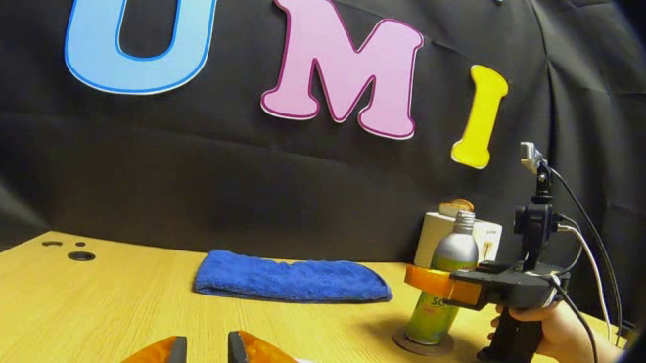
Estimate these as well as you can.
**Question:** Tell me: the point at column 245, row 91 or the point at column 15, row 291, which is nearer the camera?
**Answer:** the point at column 15, row 291

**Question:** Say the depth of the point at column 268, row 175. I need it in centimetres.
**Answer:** 61.8 cm

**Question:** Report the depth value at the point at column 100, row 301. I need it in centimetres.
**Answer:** 29.4 cm

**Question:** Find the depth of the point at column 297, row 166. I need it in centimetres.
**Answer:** 63.7 cm

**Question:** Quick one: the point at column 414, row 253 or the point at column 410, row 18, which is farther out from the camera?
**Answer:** the point at column 414, row 253

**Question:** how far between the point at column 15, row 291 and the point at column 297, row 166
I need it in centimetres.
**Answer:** 55.9 cm

